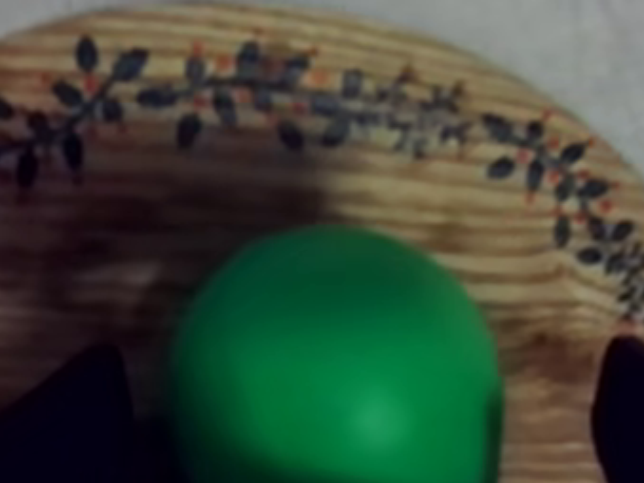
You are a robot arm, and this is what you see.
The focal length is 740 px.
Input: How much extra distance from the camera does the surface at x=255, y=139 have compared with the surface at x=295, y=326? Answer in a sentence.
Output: Seen from the camera, the surface at x=255, y=139 lies further off than the surface at x=295, y=326 by about 4.9 cm.
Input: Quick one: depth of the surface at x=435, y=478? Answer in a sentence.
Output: The range from the camera to the surface at x=435, y=478 is 11.7 cm.
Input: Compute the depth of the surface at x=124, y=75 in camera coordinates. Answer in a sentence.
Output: In this image, the depth of the surface at x=124, y=75 is roughly 16.0 cm.
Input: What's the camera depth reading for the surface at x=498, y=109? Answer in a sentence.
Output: The distance from the camera to the surface at x=498, y=109 is 18.1 cm.
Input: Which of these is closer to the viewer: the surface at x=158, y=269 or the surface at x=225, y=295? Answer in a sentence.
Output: When the surface at x=158, y=269 and the surface at x=225, y=295 are compared by distance to the camera, the closer is the surface at x=225, y=295.
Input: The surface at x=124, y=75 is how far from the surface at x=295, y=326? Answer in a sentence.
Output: The straight-line distance between the surface at x=295, y=326 and the surface at x=124, y=75 is 7.7 cm.
